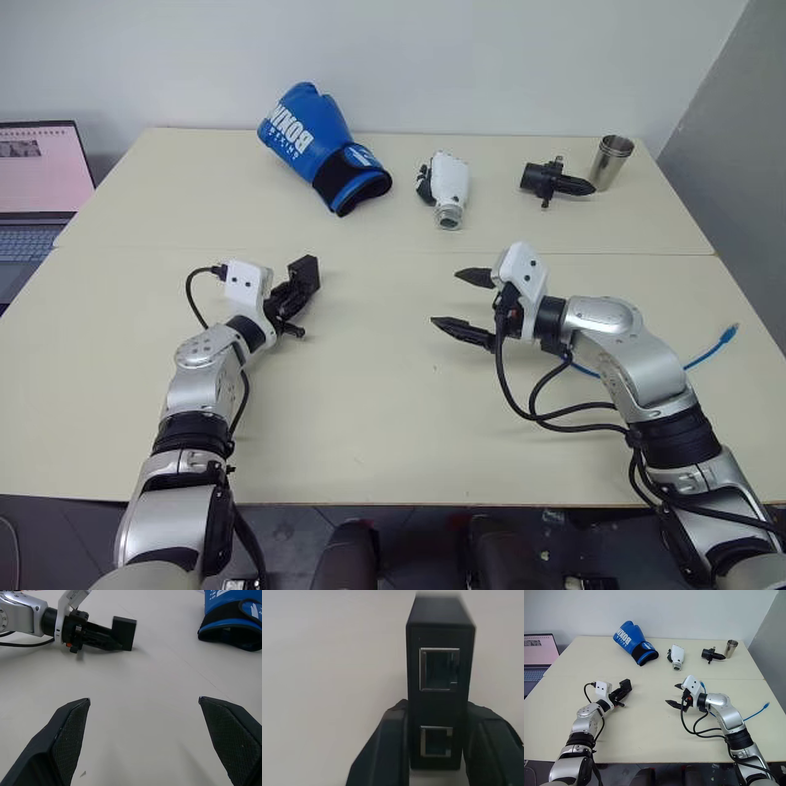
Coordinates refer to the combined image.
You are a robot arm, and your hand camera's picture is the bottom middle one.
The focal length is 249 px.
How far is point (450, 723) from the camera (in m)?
0.084
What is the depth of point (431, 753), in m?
0.089
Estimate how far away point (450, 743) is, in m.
0.086
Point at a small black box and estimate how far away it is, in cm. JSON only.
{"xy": [440, 694], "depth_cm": 8.0}
